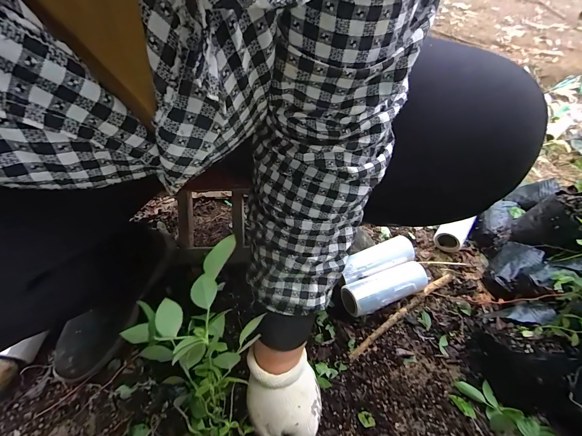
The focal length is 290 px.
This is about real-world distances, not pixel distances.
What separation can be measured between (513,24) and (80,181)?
212.6 centimetres

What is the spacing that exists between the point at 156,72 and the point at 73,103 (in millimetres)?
40

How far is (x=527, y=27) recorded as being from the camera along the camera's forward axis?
5.059 ft

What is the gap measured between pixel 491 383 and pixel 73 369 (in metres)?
0.602

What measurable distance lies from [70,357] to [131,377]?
0.295 ft

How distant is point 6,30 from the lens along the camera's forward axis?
0.102 metres

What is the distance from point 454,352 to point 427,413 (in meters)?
0.109

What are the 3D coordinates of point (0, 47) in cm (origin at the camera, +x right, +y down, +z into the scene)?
(-10.5, -6.2, 10.4)

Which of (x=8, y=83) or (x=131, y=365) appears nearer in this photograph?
(x=8, y=83)

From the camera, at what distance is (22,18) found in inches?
4.09

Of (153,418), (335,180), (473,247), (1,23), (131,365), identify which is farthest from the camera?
(473,247)

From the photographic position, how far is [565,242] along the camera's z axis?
0.484 meters

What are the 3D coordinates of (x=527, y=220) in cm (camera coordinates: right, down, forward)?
(45.1, 0.5, 54.5)

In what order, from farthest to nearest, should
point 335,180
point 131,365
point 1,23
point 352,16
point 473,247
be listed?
point 473,247, point 131,365, point 335,180, point 352,16, point 1,23

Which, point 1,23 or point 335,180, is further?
point 335,180

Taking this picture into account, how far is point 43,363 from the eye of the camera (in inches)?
16.80

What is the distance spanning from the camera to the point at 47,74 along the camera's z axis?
0.116 metres

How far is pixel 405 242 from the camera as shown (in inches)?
21.86

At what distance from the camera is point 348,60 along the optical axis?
0.521 feet

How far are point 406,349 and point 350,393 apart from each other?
11.6cm

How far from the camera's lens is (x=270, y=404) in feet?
0.891

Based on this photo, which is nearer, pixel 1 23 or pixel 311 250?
pixel 1 23

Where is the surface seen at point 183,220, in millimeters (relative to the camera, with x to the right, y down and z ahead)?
(-199, 4, 532)
